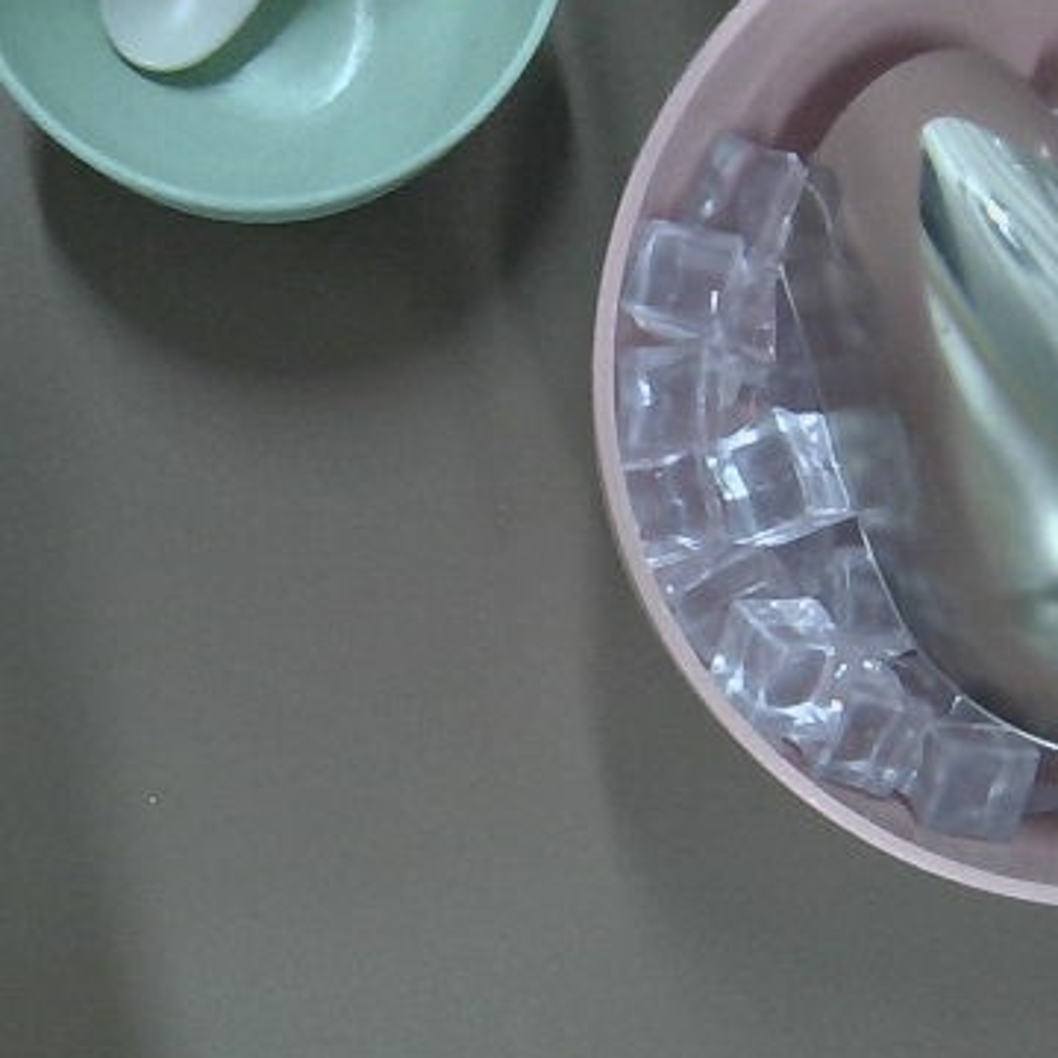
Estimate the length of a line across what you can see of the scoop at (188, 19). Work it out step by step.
Real span ≈ 3.5 cm
Opposite edges: (104, 19), (245, 19)
Apparent span = 245 − 104 = 141 px
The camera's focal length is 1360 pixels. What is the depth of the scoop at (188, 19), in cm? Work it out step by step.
Distance from the camera = focal length × real span / apparent span = 1360 × 3.5 / 141 = 33.8 cm
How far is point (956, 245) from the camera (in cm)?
27.3
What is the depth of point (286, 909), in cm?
34.7
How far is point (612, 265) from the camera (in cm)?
25.0
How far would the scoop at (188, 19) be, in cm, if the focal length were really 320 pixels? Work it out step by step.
Distance from the camera = focal length × real span / apparent span = 320 × 3.5 / 141 = 7.9 cm
